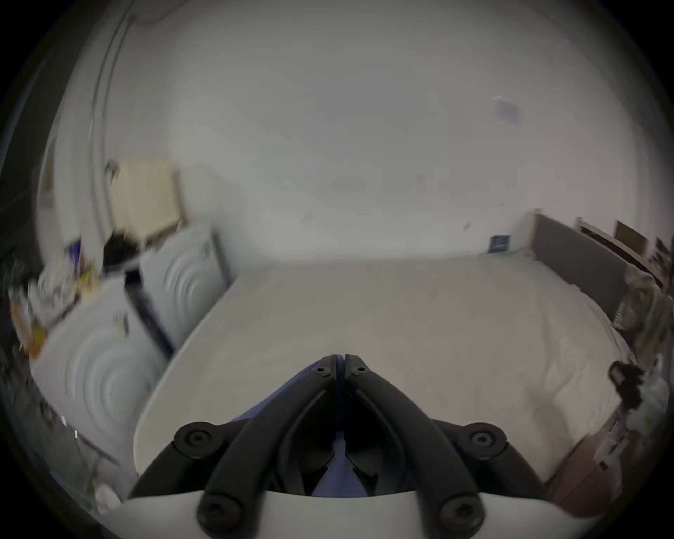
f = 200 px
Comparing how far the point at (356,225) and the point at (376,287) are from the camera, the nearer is the point at (376,287).
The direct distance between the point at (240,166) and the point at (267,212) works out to 333mm.
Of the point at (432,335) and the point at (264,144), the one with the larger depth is the point at (264,144).
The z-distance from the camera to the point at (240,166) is 991mm.
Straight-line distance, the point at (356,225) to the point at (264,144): 710mm.
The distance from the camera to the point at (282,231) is 1157mm.
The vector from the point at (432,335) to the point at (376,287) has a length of 367mm.
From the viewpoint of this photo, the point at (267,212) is 1110mm away.
